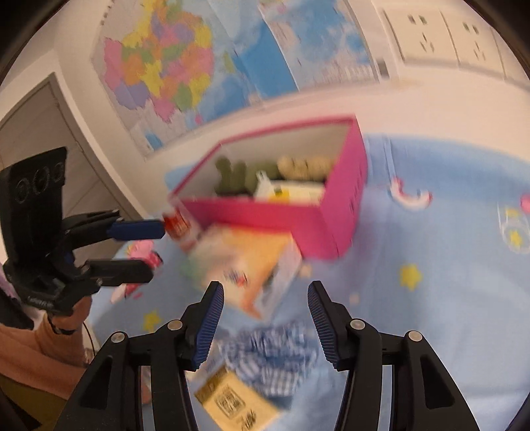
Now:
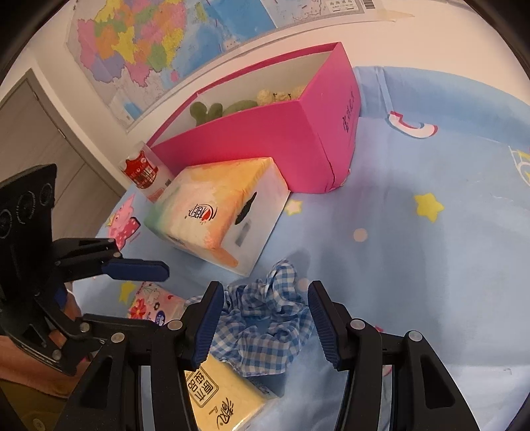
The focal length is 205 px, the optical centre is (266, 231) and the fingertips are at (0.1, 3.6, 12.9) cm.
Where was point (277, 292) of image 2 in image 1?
[292, 341]
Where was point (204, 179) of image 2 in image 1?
[234, 245]
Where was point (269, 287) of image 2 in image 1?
[285, 336]
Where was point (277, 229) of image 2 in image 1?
[291, 289]
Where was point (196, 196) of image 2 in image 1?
[229, 260]
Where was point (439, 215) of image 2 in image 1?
[417, 284]
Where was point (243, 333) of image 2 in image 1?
[265, 367]
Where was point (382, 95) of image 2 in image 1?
[387, 164]
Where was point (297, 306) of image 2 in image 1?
[304, 351]
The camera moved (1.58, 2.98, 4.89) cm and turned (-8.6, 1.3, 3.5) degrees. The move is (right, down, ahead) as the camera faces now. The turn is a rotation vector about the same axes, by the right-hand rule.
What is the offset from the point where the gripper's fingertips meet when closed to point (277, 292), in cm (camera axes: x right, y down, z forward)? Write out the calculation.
Same point in image 1: (292, 341)
Lens distortion: too large to triangulate
Estimated depth ~ 11.8 cm
Right of the camera = (x - centre x) * depth / focal length = (277 - 266) * 11.8 / 205 = 0.6 cm
Down from the camera = (y - centre y) * depth / focal length = (292 - 231) * 11.8 / 205 = 3.5 cm
From the fingertips = (right, down, depth) - fingertips = (0.6, 3.5, 11.8) - (0.1, 3.6, 12.9) = (0.5, -0.1, -1.1) cm
If I closed now, would that point be between the fingertips? yes
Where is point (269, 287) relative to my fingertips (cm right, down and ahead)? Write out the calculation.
Same point in image 1: (285, 336)
Lens distortion: too large to triangulate
Estimated depth ~ 12.1 cm
Right of the camera = (x - centre x) * depth / focal length = (269 - 266) * 12.1 / 205 = 0.2 cm
Down from the camera = (y - centre y) * depth / focal length = (287 - 231) * 12.1 / 205 = 3.3 cm
From the fingertips = (right, down, depth) - fingertips = (0.2, 3.3, 12.1) - (0.1, 3.6, 12.9) = (0.1, -0.3, -0.8) cm
If I closed now, would that point be between the fingertips? yes
